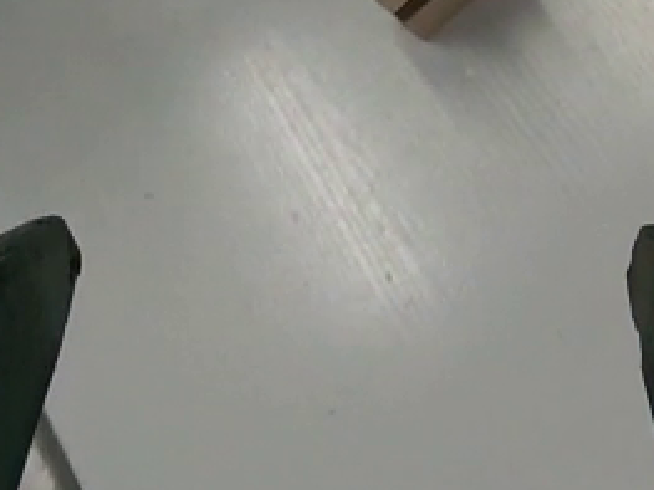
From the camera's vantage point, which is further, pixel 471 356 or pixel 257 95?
pixel 257 95

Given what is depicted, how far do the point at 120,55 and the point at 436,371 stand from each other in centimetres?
23.8

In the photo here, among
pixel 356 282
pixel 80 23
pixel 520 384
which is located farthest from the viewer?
pixel 80 23

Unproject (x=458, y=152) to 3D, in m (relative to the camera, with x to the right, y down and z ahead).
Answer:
(0.061, -0.043, 0.447)

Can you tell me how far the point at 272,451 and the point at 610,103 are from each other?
0.23m

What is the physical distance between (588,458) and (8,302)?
33.6 centimetres

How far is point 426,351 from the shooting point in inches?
17.67

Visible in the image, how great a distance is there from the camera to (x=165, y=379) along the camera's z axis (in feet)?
1.65

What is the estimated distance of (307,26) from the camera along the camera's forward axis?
48.1cm

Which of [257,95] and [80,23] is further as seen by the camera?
[80,23]

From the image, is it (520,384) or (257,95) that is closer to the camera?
(520,384)

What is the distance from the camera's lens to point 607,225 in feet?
1.37

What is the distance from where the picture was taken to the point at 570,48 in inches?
16.86

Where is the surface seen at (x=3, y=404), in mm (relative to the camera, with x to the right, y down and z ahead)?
(-41, 20, 130)

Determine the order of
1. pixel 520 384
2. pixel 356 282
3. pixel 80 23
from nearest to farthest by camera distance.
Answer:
pixel 520 384, pixel 356 282, pixel 80 23

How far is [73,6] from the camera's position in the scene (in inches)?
21.20

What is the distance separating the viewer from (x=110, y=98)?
525 mm

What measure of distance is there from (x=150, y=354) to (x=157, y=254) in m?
0.05

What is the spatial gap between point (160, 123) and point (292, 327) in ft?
0.42

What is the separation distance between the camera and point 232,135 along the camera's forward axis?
494 millimetres

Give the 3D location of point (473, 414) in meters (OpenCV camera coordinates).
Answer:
(0.065, 0.073, 0.439)

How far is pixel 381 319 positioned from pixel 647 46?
172 mm

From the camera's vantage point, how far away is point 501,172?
0.44 metres
